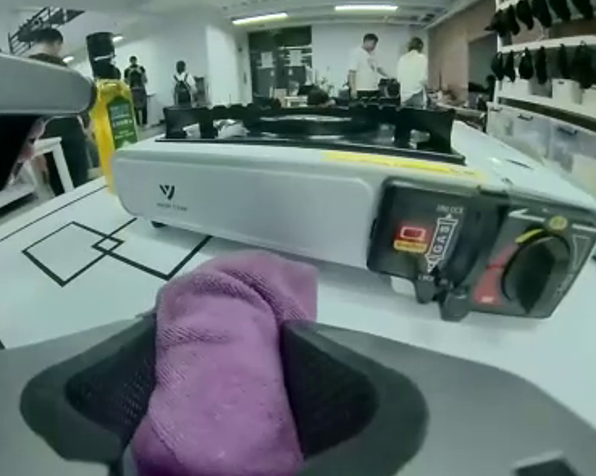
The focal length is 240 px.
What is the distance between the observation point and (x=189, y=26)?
11.281ft

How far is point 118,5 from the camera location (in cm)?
227.2

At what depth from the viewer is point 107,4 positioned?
2088mm

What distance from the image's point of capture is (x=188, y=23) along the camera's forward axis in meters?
3.39

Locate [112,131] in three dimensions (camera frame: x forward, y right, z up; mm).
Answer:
(209, -210, 123)

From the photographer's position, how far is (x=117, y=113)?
20.4 centimetres

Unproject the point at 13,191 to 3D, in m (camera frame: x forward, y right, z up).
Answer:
(1.513, -3.140, 0.417)

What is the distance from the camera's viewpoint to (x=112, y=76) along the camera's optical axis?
0.19 m

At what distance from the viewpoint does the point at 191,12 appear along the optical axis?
10.681 feet

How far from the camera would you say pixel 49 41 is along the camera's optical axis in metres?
0.74

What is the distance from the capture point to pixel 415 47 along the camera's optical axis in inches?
101.45

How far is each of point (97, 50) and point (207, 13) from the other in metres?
5.61

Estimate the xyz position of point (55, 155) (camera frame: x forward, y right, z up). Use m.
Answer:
(1.045, -1.598, 0.523)
